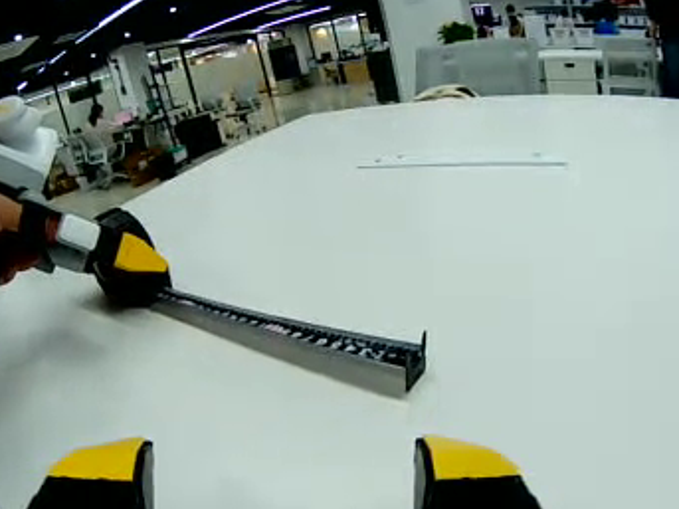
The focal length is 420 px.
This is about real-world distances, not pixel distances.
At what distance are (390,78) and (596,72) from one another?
10.835 ft

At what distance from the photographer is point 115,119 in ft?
15.536

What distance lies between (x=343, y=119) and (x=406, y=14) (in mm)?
4676

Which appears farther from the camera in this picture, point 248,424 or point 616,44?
point 616,44

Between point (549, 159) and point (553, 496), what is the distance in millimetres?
450

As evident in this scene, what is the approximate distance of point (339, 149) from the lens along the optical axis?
2.435ft

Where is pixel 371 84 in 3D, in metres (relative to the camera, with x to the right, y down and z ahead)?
(0.486, -2.361, 5.506)

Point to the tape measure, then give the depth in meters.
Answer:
(125, 264), 0.303 meters

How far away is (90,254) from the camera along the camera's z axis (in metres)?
0.285

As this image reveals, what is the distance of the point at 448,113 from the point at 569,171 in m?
0.464

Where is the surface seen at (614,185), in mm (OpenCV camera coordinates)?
(307, -73, 387)

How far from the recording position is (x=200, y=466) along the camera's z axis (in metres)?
0.185

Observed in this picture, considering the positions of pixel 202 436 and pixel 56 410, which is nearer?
pixel 202 436

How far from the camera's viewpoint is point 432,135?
2.318 ft

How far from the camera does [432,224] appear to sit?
1.276 ft

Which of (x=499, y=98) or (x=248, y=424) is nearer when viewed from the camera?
(x=248, y=424)

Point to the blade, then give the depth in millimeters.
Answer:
(290, 335), 256 millimeters

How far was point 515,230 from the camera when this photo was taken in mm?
345

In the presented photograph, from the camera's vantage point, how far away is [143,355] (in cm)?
28.0
